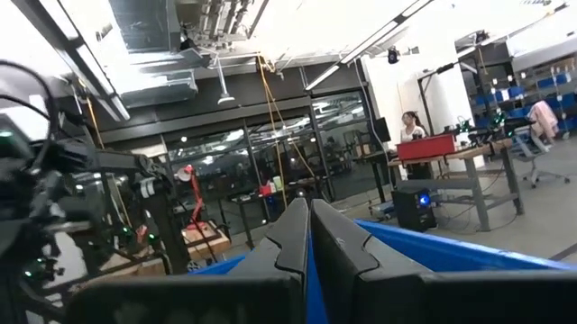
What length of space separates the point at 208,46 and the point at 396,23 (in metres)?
2.27

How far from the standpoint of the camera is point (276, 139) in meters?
5.16

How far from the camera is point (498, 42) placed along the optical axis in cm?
493.3

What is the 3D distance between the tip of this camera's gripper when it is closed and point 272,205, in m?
4.82

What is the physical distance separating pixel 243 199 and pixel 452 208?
3020 mm

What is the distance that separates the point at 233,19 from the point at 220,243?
270.3 cm

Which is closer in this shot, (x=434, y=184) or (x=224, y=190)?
(x=434, y=184)

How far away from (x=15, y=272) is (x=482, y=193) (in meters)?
3.68

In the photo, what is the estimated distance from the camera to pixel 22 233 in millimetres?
345

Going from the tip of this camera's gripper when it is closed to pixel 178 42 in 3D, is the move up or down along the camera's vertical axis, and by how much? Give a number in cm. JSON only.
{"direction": "up", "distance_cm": 121.4}

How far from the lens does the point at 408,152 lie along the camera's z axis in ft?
11.83

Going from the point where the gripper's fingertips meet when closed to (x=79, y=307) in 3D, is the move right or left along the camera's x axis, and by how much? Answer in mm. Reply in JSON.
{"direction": "left", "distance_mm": 36}

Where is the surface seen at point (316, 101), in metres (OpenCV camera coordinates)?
(0.551, -1.065, 5.393)

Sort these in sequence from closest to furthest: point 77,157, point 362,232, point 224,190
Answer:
1. point 362,232
2. point 77,157
3. point 224,190

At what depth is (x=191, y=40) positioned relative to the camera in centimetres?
339.6

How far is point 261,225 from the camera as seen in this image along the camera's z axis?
4904 mm

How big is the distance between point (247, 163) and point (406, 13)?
3155 millimetres

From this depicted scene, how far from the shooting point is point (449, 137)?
3302mm

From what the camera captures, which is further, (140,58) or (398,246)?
(140,58)

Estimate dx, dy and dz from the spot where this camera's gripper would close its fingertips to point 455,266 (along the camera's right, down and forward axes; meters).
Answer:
(0.216, 0.126, 0.281)

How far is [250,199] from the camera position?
4.86 meters

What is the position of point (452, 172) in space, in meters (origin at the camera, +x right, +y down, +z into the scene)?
(2.004, 0.158, 3.544)

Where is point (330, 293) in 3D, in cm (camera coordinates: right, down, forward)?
(1.2, 3.7, 8.1)

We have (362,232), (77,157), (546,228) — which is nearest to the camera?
(362,232)

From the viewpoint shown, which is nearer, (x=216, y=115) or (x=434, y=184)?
(x=434, y=184)

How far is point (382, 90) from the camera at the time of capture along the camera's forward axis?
5195 millimetres

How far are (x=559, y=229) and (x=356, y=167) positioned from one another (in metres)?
3.06
